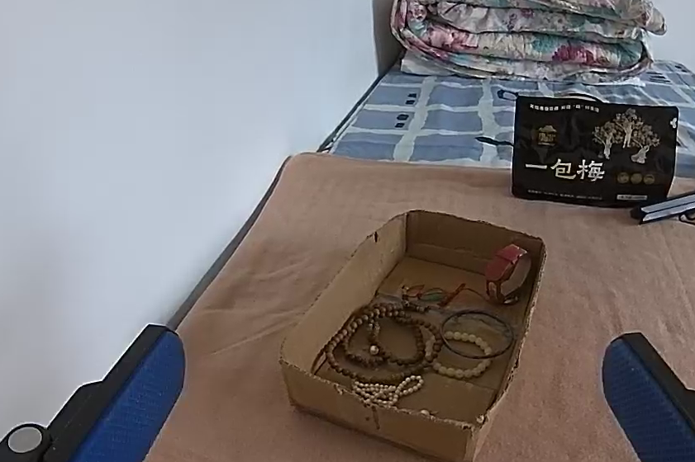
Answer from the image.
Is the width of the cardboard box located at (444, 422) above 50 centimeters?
nope
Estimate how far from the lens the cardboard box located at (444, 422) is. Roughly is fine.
The cardboard box located at (444, 422) sits about 13 inches away.
